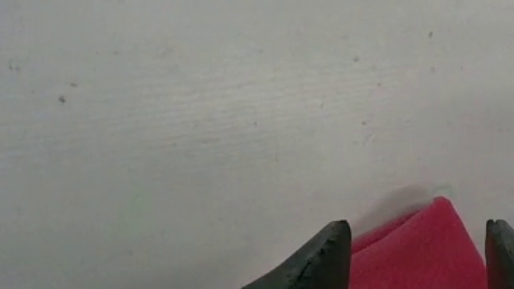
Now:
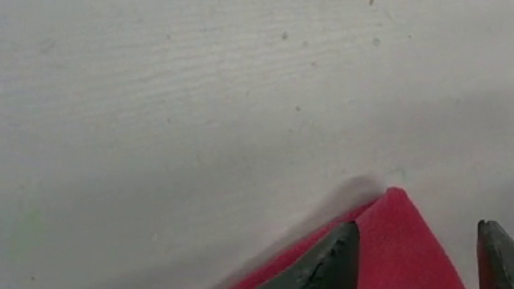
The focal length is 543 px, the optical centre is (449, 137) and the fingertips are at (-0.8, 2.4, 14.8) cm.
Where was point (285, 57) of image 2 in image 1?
[355, 77]
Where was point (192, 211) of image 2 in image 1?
[267, 206]
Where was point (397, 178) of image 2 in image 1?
[446, 192]
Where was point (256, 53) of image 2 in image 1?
[331, 71]
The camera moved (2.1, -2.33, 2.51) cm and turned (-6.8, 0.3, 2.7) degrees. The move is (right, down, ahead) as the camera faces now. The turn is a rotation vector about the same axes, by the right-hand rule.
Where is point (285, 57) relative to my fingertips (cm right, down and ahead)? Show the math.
Match in image 1: (355, 77)
Lens distortion: small
With the camera's turn undone = (355, 77) rotated by (6.8, -0.3, -2.7) degrees = (346, 15)
Parallax in x = 346 - 285 = 61 px
Pixels from centre = 346 - 449 = -103 px
Depth = (focal length * move right - pixels from centre * move ahead) / parallax = (543 * 2.1 - (-103) * 2.51) / 61 = (1140.3 - (-258.53)) / 61 = 1398.83 / 61 = 22.9 cm
Right of the camera = (x - centre x) * depth / focal length = (285 - 449) * 22.9 / 543 = -6.9 cm
Down from the camera = (y - centre y) * depth / focal length = (57 - 137) * 22.9 / 543 = -3.4 cm
Offset = (right, down, depth) - fingertips = (-6.9, -3.4, 22.9) - (-0.8, 2.4, 14.8) = (-6.1, -5.8, 8.1) cm
Between the fingers? no
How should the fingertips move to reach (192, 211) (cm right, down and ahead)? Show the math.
Match in image 1: (267, 206)
Lens distortion: small
With the camera's turn undone = (267, 206) rotated by (6.8, -0.3, -2.7) degrees = (267, 150)
Parallax in x = 267 - 192 = 75 px
Pixels from centre = 267 - 449 = -182 px
Depth = (focal length * move right - pixels from centre * move ahead) / parallax = (543 * 2.1 - (-182) * 2.51) / 75 = (1140.3 - (-456.82)) / 75 = 1597.12 / 75 = 21.3 cm
Right of the camera = (x - centre x) * depth / focal length = (192 - 449) * 21.3 / 543 = -10.1 cm
Down from the camera = (y - centre y) * depth / focal length = (211 - 137) * 21.3 / 543 = 2.9 cm
Offset = (right, down, depth) - fingertips = (-10.1, 2.9, 21.3) - (-0.8, 2.4, 14.8) = (-9.3, 0.5, 6.5) cm
Between the fingers? no
